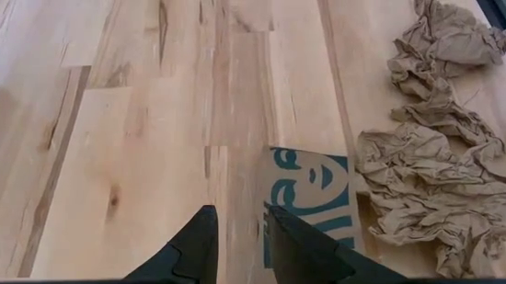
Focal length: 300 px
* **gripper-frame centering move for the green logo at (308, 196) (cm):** right 4.5; down 2.4
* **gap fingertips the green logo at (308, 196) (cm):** 8.7
